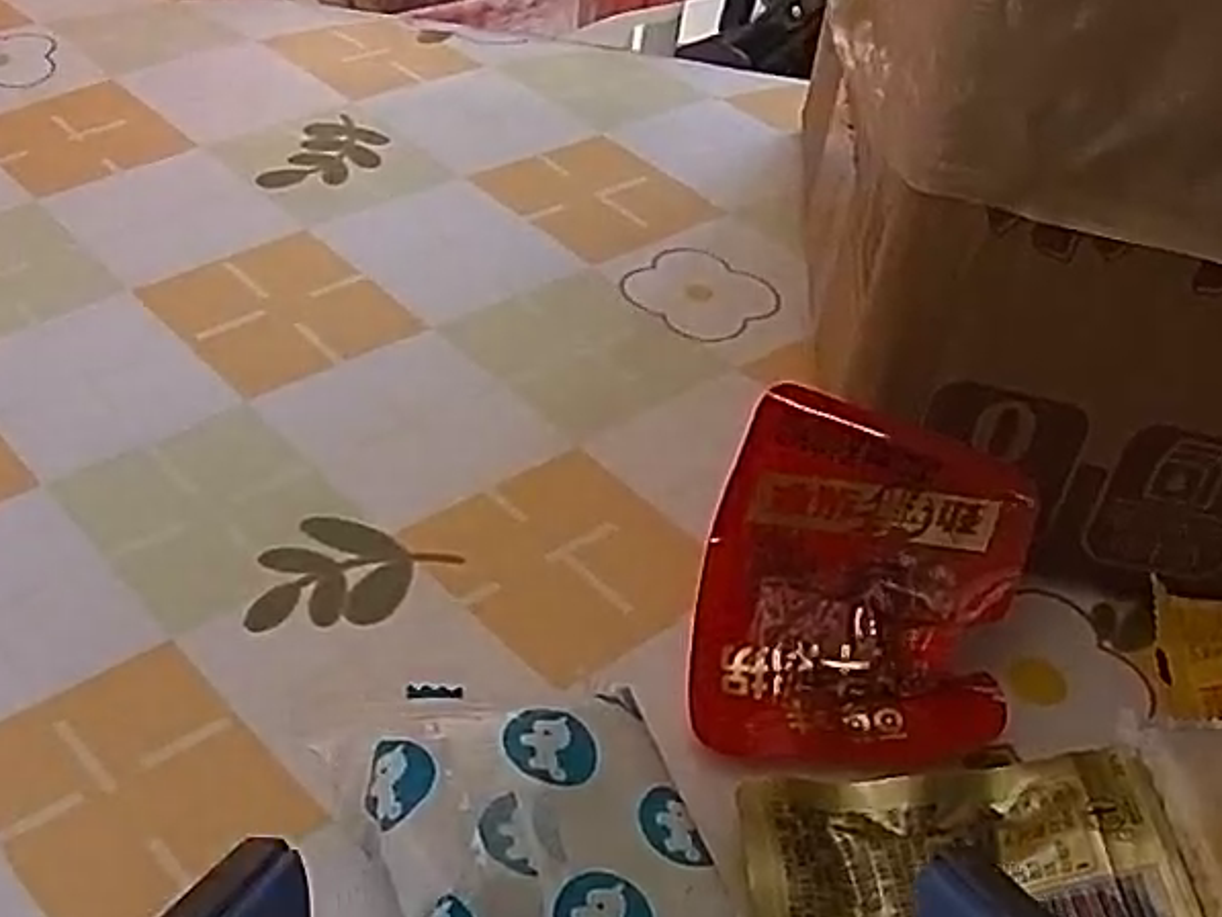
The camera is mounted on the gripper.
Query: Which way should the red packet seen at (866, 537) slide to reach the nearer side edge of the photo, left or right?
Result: right
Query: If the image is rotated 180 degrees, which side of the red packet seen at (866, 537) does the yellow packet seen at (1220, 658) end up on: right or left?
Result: left
